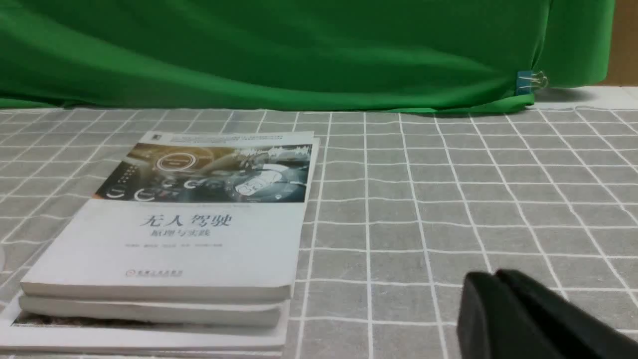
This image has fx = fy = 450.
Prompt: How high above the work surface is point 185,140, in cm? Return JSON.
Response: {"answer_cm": 3.5}

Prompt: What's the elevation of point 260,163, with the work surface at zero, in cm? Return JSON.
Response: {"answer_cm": 3.4}

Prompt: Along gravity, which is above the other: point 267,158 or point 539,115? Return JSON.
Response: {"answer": "point 267,158"}

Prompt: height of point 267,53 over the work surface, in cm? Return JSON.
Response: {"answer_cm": 7.5}

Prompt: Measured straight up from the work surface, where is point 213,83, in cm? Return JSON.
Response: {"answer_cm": 3.6}

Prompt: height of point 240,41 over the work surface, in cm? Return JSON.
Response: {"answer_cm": 9.3}

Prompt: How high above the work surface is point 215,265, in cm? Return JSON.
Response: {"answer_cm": 3.4}

